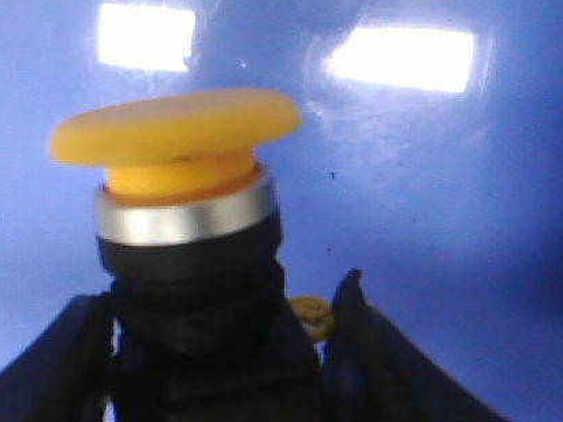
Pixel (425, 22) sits sixteen centimetres from the camera.
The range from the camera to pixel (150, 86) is sixteen centimetres.
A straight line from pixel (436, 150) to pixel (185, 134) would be eight centimetres long.
